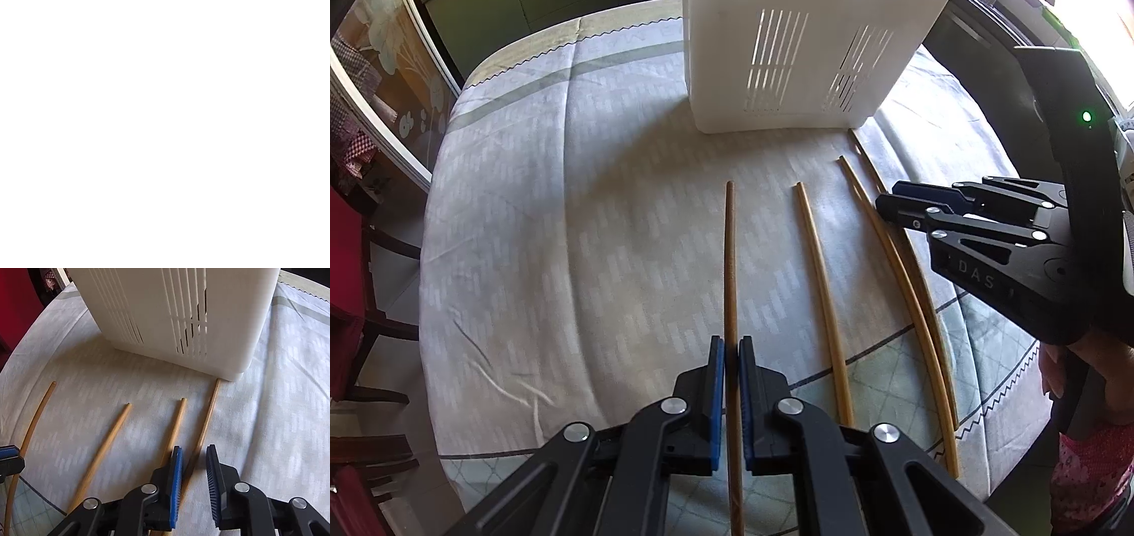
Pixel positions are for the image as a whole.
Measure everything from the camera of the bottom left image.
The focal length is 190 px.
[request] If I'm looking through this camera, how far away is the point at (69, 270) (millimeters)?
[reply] around 98mm
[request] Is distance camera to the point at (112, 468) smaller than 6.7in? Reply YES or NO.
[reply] YES
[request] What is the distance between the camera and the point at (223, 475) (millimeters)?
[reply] around 84mm
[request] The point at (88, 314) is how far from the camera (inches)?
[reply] around 9.1in
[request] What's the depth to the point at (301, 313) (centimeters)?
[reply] around 17.0cm
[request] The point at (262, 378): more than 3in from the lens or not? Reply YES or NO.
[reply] YES
